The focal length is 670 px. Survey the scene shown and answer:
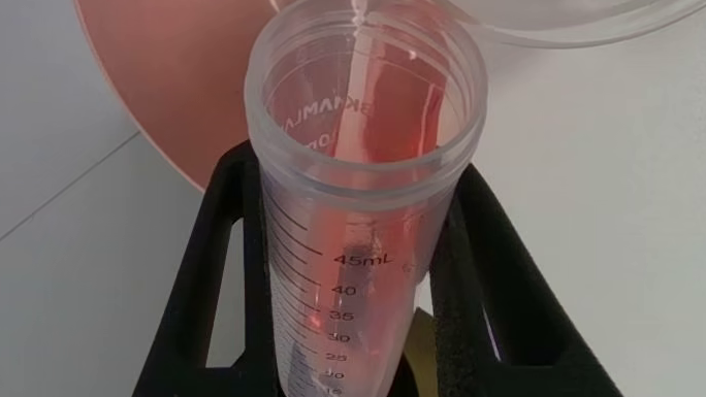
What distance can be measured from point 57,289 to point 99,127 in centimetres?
11.9

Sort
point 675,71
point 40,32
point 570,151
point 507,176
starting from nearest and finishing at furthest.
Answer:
point 675,71 → point 570,151 → point 507,176 → point 40,32

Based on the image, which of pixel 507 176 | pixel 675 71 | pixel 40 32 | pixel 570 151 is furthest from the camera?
pixel 40 32

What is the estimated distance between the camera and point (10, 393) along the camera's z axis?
0.44 metres

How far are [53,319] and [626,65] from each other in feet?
1.28

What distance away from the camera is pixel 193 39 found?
275 millimetres

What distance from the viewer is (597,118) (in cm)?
24.7

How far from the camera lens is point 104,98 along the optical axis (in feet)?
1.26

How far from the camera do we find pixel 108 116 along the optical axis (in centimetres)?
39.7

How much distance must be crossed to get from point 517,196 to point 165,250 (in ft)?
1.09

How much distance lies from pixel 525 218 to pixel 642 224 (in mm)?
47

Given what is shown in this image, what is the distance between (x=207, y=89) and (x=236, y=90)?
13mm

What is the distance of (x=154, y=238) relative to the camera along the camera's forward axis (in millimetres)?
510

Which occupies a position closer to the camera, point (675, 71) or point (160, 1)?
point (675, 71)

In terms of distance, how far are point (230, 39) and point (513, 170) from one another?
0.13m

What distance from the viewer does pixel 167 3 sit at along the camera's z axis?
26.4 cm

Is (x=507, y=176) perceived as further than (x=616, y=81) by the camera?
Yes

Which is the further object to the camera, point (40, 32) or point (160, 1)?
point (40, 32)

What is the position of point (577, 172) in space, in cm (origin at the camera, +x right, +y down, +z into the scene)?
(8.6, -1.0, 26.6)

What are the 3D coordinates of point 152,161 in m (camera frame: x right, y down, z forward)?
(-0.142, -0.026, 0.459)

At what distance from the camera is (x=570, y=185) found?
27.2cm

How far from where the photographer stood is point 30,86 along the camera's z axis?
328 millimetres

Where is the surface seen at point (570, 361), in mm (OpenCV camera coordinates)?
(24, 18, 78)
